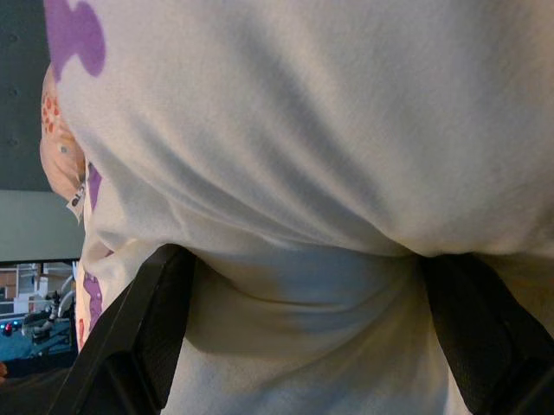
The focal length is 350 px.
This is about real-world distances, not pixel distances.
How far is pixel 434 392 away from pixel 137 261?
0.303ft

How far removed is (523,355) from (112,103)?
91mm

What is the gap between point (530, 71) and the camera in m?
0.05

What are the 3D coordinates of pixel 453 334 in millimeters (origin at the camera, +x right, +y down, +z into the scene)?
(43, 32, 85)

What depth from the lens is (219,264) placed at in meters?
0.09

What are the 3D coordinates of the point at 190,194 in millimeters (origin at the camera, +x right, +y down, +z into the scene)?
(-19, -2, 76)

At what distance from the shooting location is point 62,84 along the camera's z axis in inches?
3.11

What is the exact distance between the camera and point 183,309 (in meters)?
0.09

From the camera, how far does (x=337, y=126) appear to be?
58 mm

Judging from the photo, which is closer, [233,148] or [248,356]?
[233,148]

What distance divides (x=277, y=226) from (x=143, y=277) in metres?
0.03

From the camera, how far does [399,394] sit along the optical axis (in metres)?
0.10

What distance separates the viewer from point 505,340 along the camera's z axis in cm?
6.6

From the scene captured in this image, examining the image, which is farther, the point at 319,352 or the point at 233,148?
the point at 319,352

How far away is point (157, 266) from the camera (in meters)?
0.08

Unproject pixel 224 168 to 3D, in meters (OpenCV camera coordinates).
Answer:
(-0.010, -0.007, 0.068)

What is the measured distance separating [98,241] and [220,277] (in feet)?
0.19

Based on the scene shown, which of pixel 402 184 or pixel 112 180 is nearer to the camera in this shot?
pixel 402 184

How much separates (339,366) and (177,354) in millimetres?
43

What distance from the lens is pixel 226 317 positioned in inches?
3.73

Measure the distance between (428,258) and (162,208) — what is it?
71 mm
